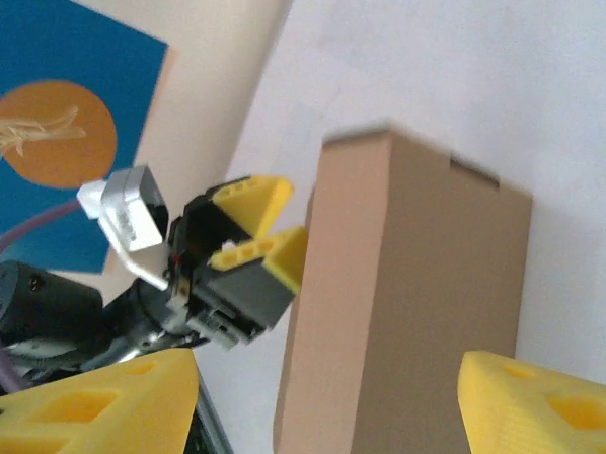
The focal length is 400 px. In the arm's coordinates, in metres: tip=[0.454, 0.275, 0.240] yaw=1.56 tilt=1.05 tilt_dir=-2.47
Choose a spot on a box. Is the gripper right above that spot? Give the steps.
Box: pixel (426, 306)
Where the gripper would land: (602, 348)
Error right in the picture ≈ -0.049 m
Error up in the picture ≈ 0.022 m
Picture right, in the arm's axes = (cos(yaw), sin(yaw)) = (cos(1.56), sin(1.56)) = (0.011, 1.000)
Picture up, in the arm's axes = (-sin(yaw), cos(yaw)) = (-1.000, 0.011)
Move = error right * picture right + error up * picture up = -0.049 * (0.011, 1.000) + 0.022 * (-1.000, 0.011) = (-0.023, -0.049) m
Goal = tip + move = (0.454, 0.275) + (-0.023, -0.049) = (0.431, 0.226) m
Length of the move = sqrt((-0.023)^2 + (-0.049)^2) = 0.054 m
Lined up (within 0.02 m)? 0.054 >= 0.02, so no
